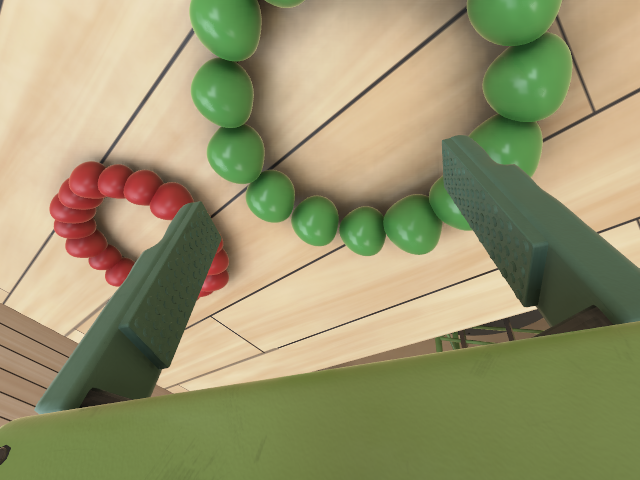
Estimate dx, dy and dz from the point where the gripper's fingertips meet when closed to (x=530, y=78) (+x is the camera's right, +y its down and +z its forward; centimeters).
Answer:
(9.4, -5.2, 0.3)

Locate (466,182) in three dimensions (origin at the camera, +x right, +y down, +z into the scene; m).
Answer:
(0.049, -0.019, 0.109)

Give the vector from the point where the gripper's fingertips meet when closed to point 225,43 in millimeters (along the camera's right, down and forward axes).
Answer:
(-47, -76, 17)

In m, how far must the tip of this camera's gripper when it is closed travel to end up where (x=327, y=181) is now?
0.102

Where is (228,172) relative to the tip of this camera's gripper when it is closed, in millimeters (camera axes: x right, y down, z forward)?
(-58, -22, 62)

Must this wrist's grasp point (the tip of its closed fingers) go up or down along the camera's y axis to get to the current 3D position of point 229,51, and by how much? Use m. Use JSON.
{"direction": "up", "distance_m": 0.075}

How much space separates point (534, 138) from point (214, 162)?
0.181 metres

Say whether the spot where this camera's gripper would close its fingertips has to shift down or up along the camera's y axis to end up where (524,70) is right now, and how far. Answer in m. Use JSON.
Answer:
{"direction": "up", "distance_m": 0.056}

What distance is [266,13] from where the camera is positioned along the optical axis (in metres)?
0.180

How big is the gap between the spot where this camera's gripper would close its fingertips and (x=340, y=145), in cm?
9.1

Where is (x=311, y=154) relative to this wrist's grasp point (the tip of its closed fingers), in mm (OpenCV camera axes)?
(-6, -40, 87)

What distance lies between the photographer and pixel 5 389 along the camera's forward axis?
0.928 m

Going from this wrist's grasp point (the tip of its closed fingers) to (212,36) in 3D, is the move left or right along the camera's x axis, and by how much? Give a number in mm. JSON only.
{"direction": "left", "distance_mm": 53}

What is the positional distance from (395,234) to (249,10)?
0.150 m

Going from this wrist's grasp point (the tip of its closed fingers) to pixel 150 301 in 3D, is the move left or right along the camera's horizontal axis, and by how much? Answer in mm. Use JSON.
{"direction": "left", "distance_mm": 52}

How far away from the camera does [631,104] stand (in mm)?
179

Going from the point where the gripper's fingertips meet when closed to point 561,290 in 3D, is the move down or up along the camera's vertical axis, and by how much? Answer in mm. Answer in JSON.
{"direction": "down", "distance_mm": 31}

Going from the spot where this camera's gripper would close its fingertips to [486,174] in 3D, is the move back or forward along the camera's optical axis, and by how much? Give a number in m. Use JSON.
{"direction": "back", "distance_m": 0.043}

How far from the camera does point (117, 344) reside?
0.090 meters

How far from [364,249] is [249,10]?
155mm
